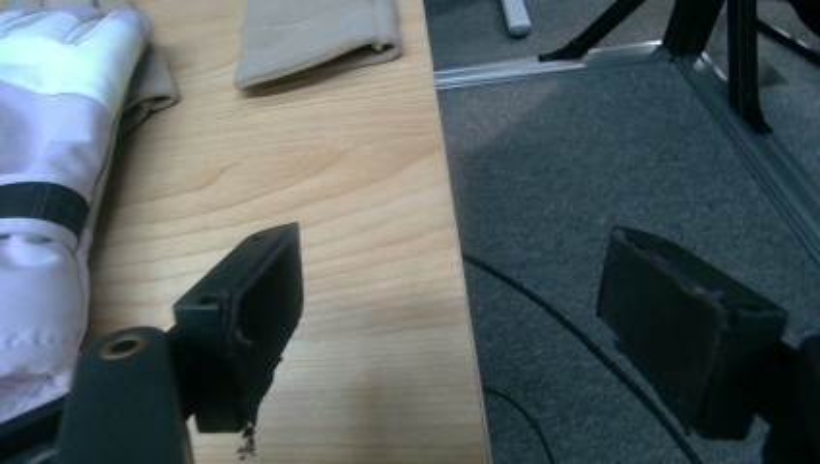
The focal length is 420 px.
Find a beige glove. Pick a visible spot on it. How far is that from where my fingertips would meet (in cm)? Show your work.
Where the fingertips would meet: at (442, 264), depth ≈ 11.2 cm
Beige glove: at (302, 33), depth ≈ 23.0 cm
Forward = object depth - fingertip depth = 23.0 - 11.2 = 11.8 cm
Right of the fingertips ≈ -6.7 cm
Down from the fingertips ≈ -11.8 cm
Straight-line distance = sqrt(forward^2 + right^2 + down^2) = sqrt(11.8^2 + (-6.7)^2 + (-11.8)^2) = 18.0 cm
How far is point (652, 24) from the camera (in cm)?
123.9
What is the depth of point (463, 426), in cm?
10.7
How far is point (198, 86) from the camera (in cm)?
23.1
